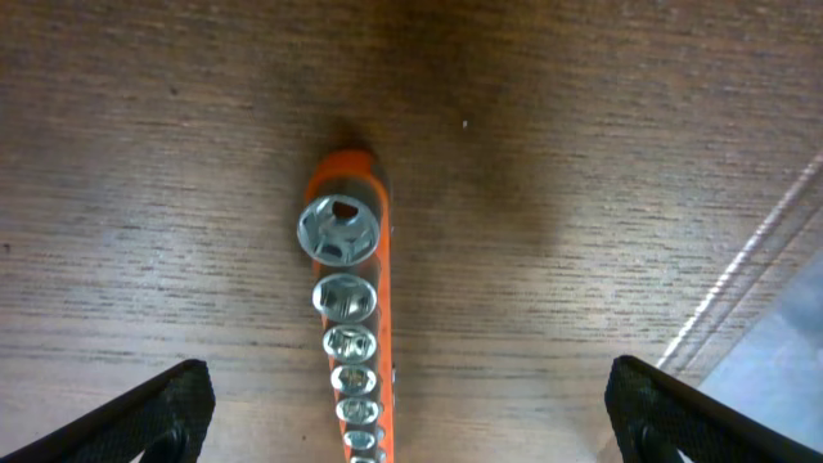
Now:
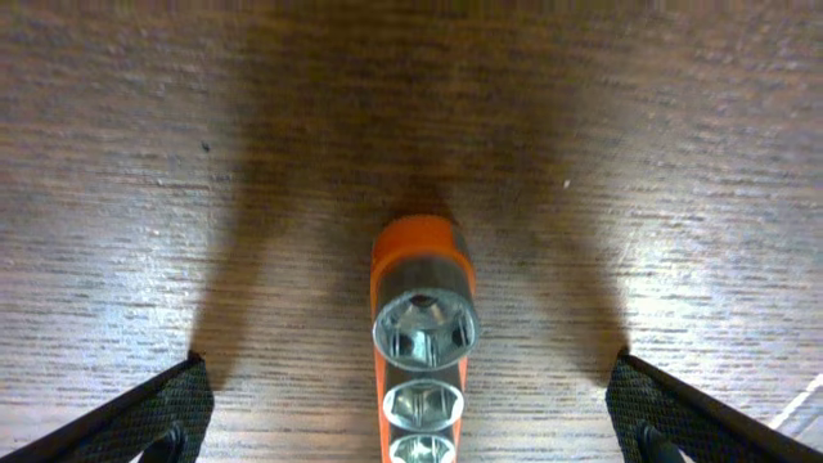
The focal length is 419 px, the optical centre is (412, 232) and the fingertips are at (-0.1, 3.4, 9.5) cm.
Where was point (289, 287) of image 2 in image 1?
[248, 212]
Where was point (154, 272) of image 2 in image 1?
[139, 198]
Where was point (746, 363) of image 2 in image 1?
[638, 288]
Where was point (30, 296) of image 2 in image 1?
[40, 218]
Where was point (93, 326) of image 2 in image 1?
[91, 245]
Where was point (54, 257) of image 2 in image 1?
[59, 184]
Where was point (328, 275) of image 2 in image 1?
[279, 202]
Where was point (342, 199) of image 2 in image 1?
[285, 136]
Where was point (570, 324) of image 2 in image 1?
[483, 250]
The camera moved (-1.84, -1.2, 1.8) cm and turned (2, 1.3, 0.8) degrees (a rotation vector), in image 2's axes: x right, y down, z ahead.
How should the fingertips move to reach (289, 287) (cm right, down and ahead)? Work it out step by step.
In image 1: (248, 212)
Lens distortion: small
Corrected for the turn = (248, 212) rotated by (-2, -1.3, -0.8) degrees = (237, 229)
Shift in y = 229 - 287 = -58 px
Pixels from centre = 229 - 232 = -3 px
Depth = (focal length × move down - pixels from centre × move ahead) / shift = (419 × (-1.2) - (-3) × 1.8) / (-58) = (-502.8 - (-5.4)) / (-58) = -497.4 / (-58) = 8.6 cm
Right of the camera = (x - centre x) × depth / focal length = (289 - 412) × 8.6 / 419 = -2.5 cm
Down from the camera = (y - centre y) × depth / focal length = (287 - 232) × 8.6 / 419 = 1.1 cm
From the fingertips = (right, down, depth) - fingertips = (-2.5, 1.1, 8.6) - (-0.1, 3.4, 9.5) = (-2.4, -2.3, -0.9) cm
Would closing now pinch that exact spot? no
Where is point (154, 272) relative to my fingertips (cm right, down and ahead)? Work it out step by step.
In image 1: (139, 198)
Lens distortion: small
Corrected for the turn = (139, 198) rotated by (-2, -1.3, -0.8) degrees = (125, 216)
Shift in y = 216 - 272 = -56 px
Pixels from centre = 216 - 232 = -16 px
Depth = (focal length × move down - pixels from centre × move ahead) / shift = (419 × (-1.2) - (-16) × 1.8) / (-56) = (-502.8 - (-28.8)) / (-56) = -474 / (-56) = 8.5 cm
Right of the camera = (x - centre x) × depth / focal length = (154 - 412) × 8.5 / 419 = -5.2 cm
Down from the camera = (y - centre y) × depth / focal length = (272 - 232) × 8.5 / 419 = 0.8 cm
From the fingertips = (right, down, depth) - fingertips = (-5.2, 0.8, 8.5) - (-0.1, 3.4, 9.5) = (-5.1, -2.6, -1.0) cm
Would closing now pinch that exact spot? no
